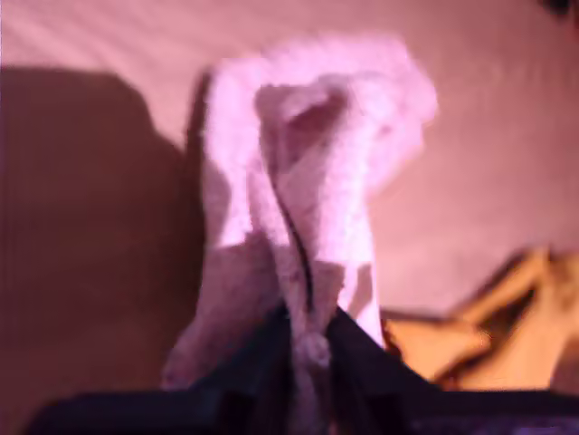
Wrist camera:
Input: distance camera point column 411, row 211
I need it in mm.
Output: Depth: 244 millimetres.
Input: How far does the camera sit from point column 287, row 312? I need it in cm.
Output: Estimated at 11.9 centimetres.
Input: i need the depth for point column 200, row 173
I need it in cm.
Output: I'd say 17.4 centimetres.
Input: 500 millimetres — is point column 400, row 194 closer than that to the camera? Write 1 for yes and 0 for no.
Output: 1
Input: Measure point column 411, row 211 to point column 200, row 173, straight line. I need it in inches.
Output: Just about 5.2 inches.
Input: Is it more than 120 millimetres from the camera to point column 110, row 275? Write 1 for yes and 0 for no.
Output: 1
